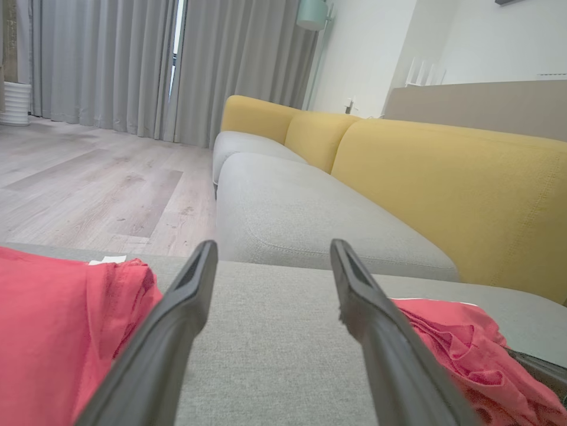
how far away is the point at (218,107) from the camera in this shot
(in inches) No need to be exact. 132in
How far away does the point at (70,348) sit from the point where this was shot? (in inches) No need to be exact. 6in
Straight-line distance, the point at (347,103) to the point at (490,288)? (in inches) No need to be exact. 80in
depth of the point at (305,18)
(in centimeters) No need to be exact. 281cm
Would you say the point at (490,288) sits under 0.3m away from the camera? no
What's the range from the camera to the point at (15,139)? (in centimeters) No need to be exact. 197cm
